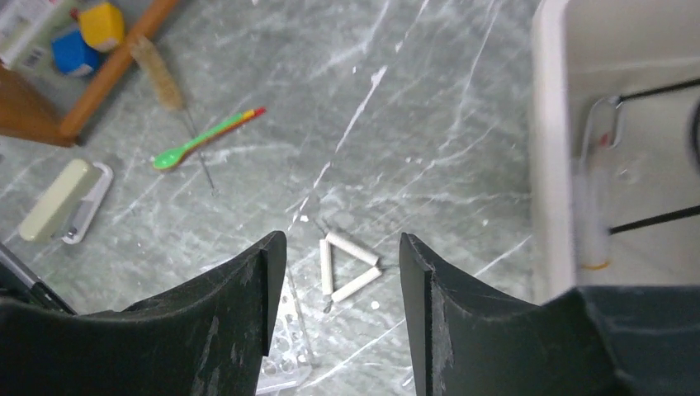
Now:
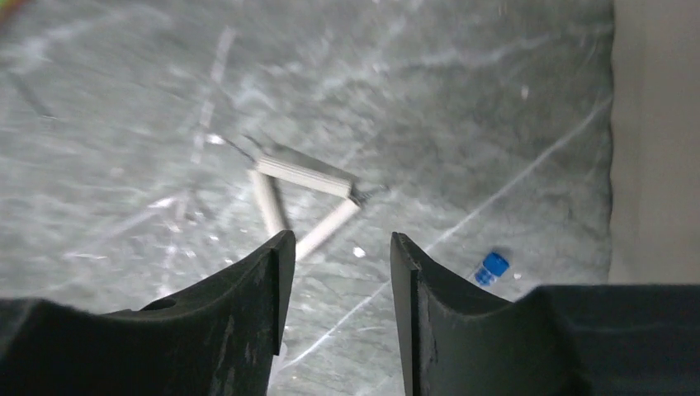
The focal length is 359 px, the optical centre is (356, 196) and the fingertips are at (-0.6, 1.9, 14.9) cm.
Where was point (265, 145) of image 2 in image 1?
[332, 227]
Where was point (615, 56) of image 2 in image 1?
[531, 211]
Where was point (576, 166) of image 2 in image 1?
[514, 270]
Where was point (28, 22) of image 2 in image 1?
[225, 141]
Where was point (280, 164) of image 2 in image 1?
[339, 238]
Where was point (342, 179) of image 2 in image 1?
[374, 254]
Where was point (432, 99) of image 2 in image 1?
[433, 217]
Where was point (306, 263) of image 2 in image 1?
[339, 306]
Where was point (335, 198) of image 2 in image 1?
[367, 266]
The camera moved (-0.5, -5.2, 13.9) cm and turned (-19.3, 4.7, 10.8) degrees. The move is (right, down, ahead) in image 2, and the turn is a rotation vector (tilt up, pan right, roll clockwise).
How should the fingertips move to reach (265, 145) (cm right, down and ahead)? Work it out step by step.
Match in image 1: (332, 227)
Lens distortion: small
Without the rotation = (332, 227) rotated by (19.3, -4.7, -10.8) degrees = (296, 112)
Disparity in y = 112 - 145 = -33 px
Pixels from centre = 112 - 196 = -84 px
Depth = (focal length * move down - pixels from centre * move ahead) / disparity = (359 * (-5.2) - (-84) * 13.9) / (-33) = (-1866.8 - (-1167.6)) / (-33) = -699.2 / (-33) = 21.2 cm
Right of the camera = (x - centre x) * depth / focal length = (265 - 356) * 21.2 / 359 = -5.4 cm
Down from the camera = (y - centre y) * depth / focal length = (145 - 196) * 21.2 / 359 = -3.0 cm
Offset = (right, down, depth) - fingertips = (-5.4, -3.0, 21.2) - (-0.6, 1.9, 14.9) = (-4.8, -4.9, 6.3) cm
If I closed now, would that point be between the fingertips? no
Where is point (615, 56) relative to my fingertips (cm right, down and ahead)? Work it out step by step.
Match in image 1: (531, 211)
Lens distortion: small
Without the rotation = (531, 211) rotated by (19.3, -4.7, -10.8) degrees = (493, 57)
Disparity in x = 493 - 615 = -122 px
Pixels from centre = 493 - 356 = 137 px
Depth = (focal length * move right - pixels from centre * move ahead) / disparity = (359 * (-0.5) - 137 * 13.9) / (-122) = (-179.5 - 1904.3) / (-122) = -2083.8 / (-122) = 17.1 cm
Right of the camera: about 12.5 cm
Down from the camera: about -6.7 cm
Offset = (right, down, depth) - fingertips = (12.5, -6.7, 17.1) - (-0.6, 1.9, 14.9) = (13.1, -8.6, 2.2) cm
If I closed now, would that point be between the fingertips? no
